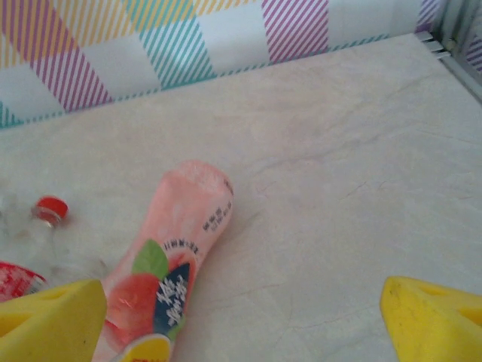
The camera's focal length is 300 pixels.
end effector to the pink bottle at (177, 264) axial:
9.3 cm
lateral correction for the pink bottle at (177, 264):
left
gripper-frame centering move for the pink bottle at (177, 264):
left: 4.4 cm, then down: 7.1 cm
